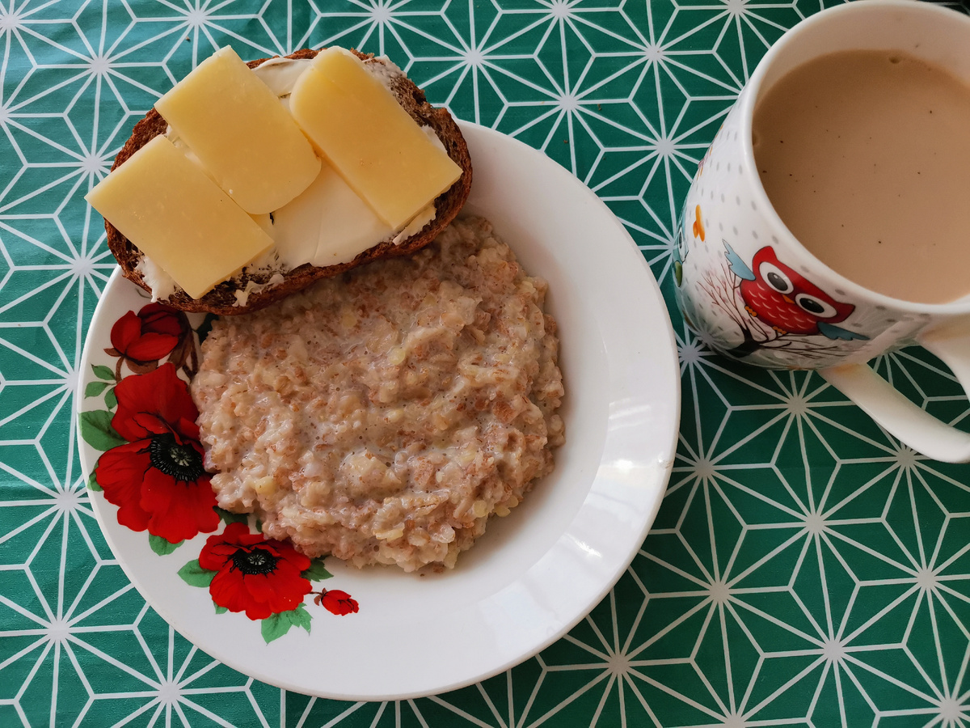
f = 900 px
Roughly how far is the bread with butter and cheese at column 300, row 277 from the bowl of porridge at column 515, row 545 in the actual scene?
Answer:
117 mm
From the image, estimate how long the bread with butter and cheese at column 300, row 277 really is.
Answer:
122 mm
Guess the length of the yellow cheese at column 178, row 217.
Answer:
51 mm
